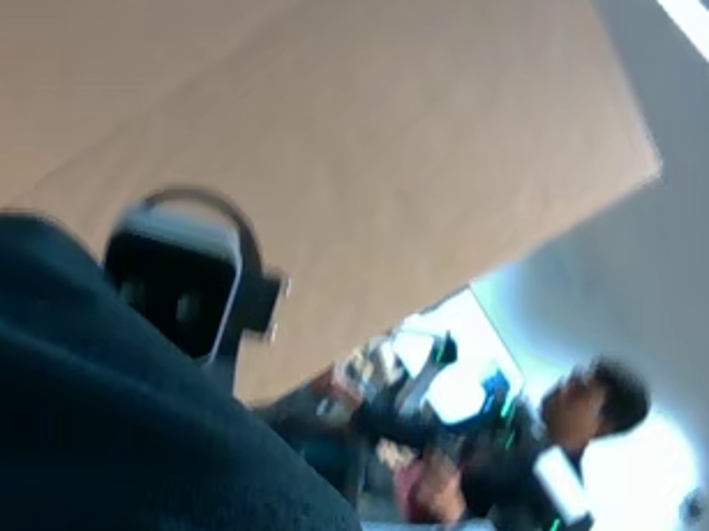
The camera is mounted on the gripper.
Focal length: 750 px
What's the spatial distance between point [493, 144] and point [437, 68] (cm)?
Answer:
11.4
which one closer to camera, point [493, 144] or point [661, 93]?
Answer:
point [493, 144]
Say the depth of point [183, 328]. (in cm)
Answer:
23.4
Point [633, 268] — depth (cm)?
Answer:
410.7
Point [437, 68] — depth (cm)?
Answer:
86.3
